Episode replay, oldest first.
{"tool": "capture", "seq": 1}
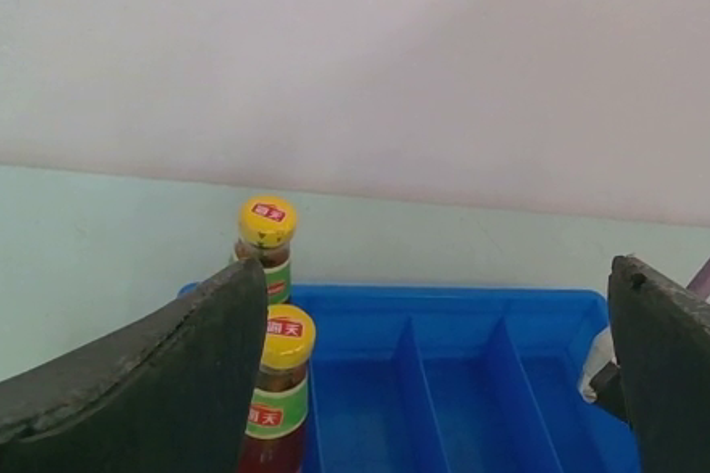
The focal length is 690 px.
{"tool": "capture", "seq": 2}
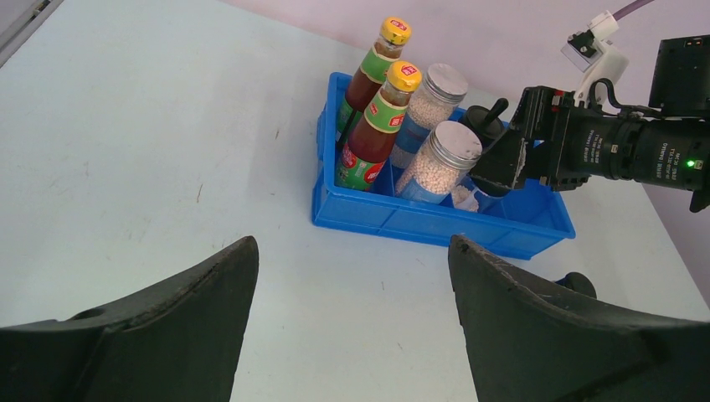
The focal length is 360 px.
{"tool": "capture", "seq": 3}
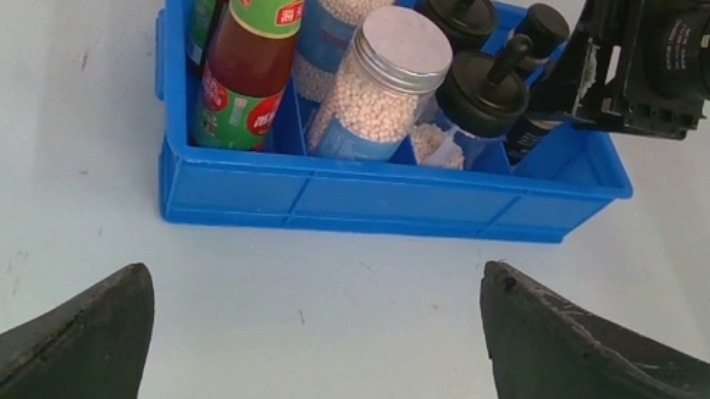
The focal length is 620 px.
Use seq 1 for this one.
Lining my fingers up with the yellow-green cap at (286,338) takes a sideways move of 74 mm to the left.
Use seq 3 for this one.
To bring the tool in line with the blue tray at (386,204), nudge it right.
